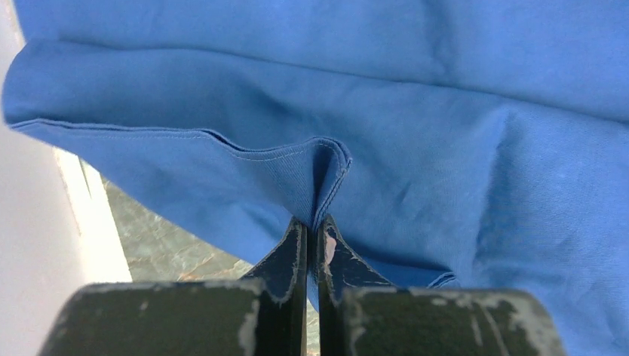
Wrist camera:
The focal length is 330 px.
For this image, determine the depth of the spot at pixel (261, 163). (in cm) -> 13.8 cm.
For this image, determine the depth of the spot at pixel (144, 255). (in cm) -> 27.8 cm.
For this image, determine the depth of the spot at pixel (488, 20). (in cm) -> 19.8 cm.
